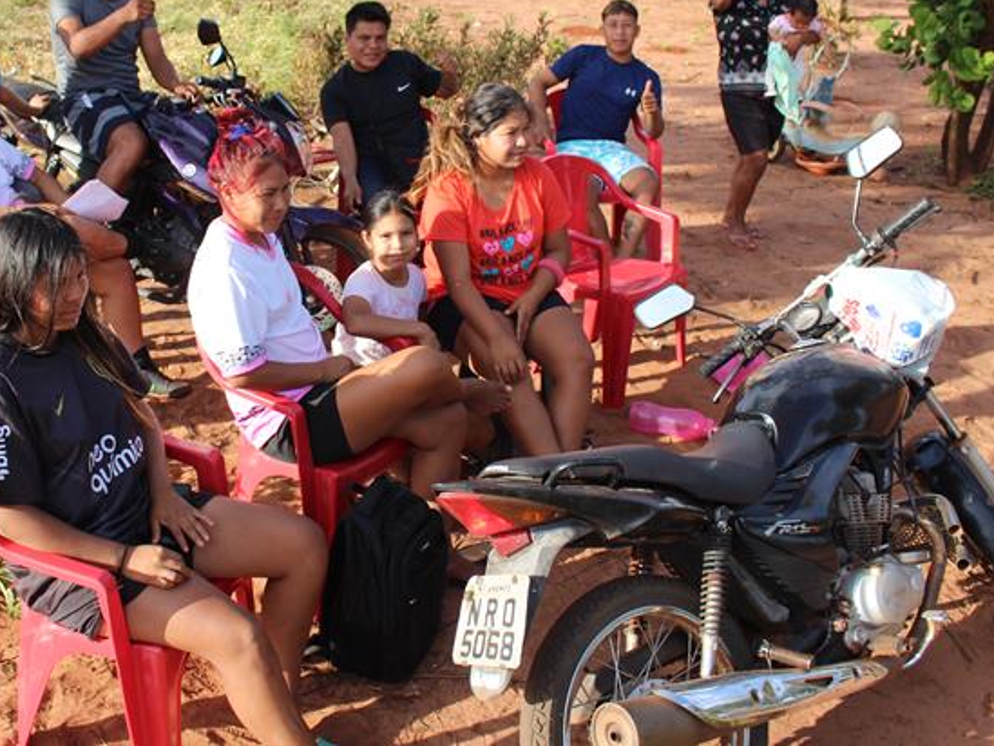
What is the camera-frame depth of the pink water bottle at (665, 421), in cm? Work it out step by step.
Edge pixels: (627, 415), (712, 431)
Real size across the view ≈ 33.6 cm
Size in the image = √((712 - 627)² + (431 - 415)²) = 86 px
Focal length ≈ 1110 px
Depth = focal length · real size / size in the image = 1110 · 33.6 / 86 = 433.7 cm
